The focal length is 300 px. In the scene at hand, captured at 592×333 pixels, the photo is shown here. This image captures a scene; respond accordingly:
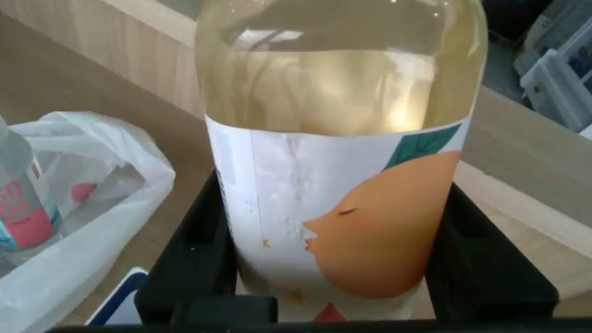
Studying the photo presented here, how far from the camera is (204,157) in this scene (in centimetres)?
46.3

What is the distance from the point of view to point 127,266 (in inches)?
13.46

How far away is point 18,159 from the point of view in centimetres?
26.6

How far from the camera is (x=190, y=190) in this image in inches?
16.89

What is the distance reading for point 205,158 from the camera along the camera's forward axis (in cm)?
46.3

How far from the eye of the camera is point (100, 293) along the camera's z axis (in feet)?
1.06
